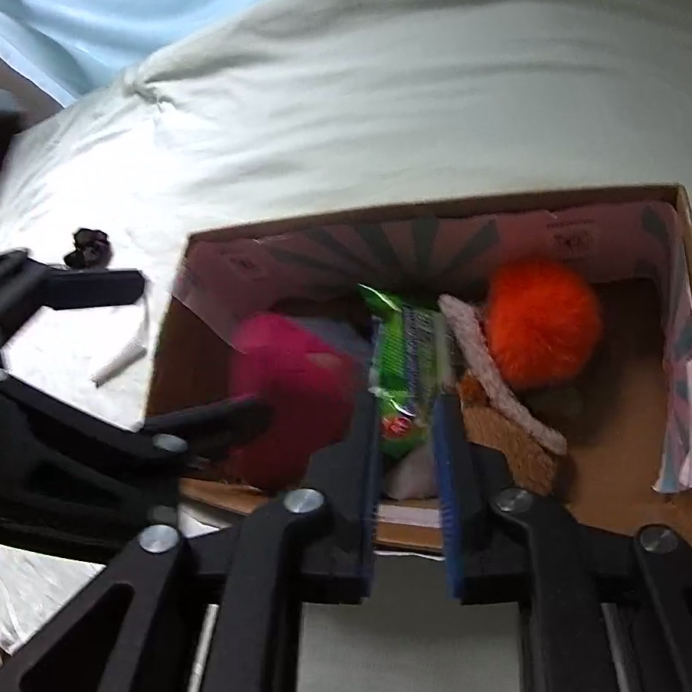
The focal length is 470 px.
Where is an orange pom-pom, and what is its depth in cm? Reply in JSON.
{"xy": [540, 322], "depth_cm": 21.4}
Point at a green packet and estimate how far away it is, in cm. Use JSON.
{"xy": [412, 360], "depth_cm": 23.2}
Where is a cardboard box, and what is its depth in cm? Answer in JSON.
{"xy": [642, 384], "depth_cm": 23.8}
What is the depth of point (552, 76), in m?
0.362
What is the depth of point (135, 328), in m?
0.417
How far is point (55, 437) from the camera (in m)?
0.095
